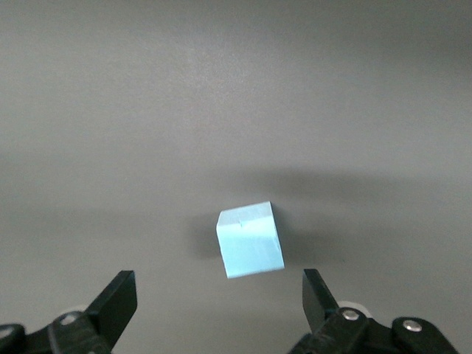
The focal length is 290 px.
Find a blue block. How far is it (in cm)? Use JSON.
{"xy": [246, 231], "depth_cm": 28.7}
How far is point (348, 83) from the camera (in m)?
0.312
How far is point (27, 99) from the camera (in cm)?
34.1
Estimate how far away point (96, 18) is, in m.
0.318
